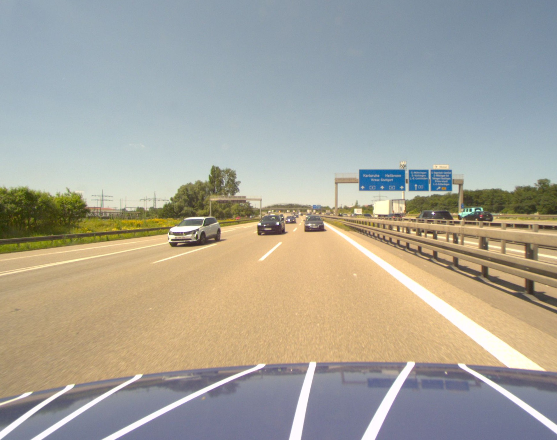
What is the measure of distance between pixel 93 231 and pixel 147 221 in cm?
1477

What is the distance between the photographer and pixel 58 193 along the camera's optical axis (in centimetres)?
3084

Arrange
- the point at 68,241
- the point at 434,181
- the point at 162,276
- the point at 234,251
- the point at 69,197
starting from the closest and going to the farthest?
the point at 162,276 → the point at 234,251 → the point at 68,241 → the point at 69,197 → the point at 434,181

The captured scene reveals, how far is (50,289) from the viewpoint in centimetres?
826

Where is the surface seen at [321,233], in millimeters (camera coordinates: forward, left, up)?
(23949, -3768, -1138)

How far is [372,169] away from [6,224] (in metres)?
49.6

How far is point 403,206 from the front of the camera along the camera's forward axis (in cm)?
5138

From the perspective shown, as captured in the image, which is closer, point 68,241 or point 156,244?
point 156,244

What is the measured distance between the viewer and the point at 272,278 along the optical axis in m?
7.78

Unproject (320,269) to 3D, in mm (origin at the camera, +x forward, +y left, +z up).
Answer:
(8616, -1343, -1482)

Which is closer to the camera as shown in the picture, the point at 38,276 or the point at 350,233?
the point at 38,276

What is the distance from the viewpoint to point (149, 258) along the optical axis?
13.3 metres

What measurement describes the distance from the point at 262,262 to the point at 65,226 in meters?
27.2

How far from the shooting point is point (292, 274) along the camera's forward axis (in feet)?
27.0

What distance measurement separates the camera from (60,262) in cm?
1347

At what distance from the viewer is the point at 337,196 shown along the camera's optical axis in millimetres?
55207

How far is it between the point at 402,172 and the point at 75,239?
164 ft

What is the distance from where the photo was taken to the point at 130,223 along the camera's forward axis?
4031 cm

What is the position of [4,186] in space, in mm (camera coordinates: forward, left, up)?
(24332, 20007, 2555)

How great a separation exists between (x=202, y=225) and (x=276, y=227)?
633 cm

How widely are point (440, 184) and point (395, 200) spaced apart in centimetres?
961

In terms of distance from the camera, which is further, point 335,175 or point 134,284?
point 335,175

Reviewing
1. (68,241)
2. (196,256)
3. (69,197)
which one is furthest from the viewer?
(69,197)
